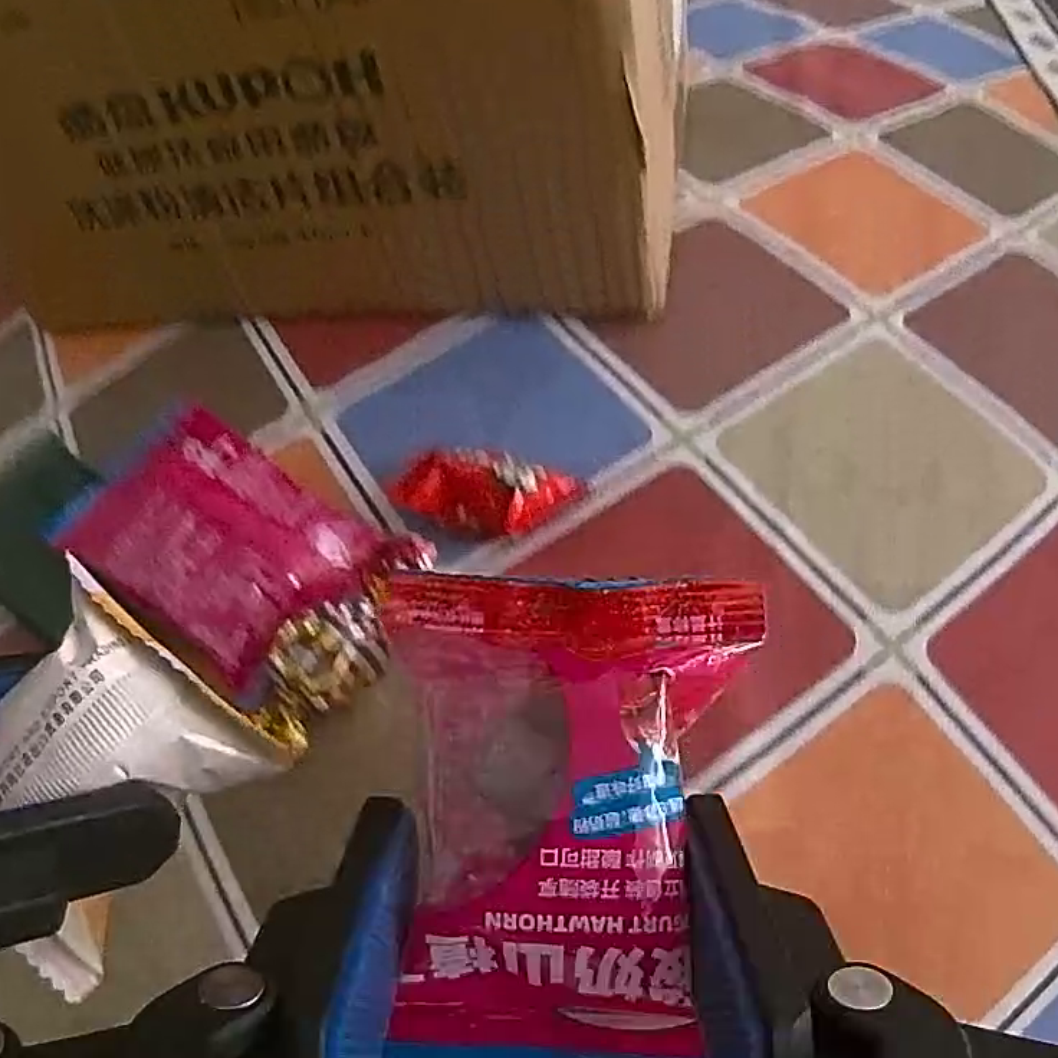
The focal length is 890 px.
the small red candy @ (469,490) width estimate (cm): 2.1
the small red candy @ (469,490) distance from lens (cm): 20.5
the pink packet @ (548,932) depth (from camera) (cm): 9.8
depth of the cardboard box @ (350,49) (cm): 17.8
